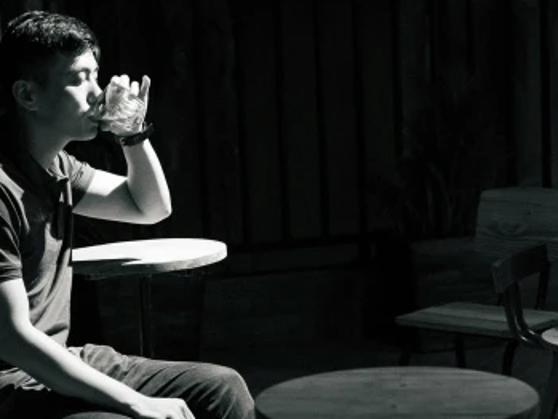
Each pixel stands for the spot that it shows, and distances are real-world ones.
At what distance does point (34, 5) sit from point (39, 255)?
4.08 m

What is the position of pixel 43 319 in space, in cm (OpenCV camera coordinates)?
(-47, 22, 317)

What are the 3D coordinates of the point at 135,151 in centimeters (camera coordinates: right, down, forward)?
(-32, -13, 358)

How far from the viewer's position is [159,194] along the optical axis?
3.60 m

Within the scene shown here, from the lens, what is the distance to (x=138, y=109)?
3484 mm

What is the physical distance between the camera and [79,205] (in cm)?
352

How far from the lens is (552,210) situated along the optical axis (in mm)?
5069

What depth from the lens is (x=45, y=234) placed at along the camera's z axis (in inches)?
125

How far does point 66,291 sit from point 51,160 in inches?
10.6

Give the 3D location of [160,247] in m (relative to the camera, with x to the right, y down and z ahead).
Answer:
(-0.31, 0.10, 4.17)

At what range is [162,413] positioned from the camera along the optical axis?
2.97 meters

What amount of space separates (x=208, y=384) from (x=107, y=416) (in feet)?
1.03

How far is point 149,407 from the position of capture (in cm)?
297

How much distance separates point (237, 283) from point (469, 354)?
3.19 feet

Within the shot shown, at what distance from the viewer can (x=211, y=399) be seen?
3.23 metres

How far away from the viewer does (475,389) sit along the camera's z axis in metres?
2.92
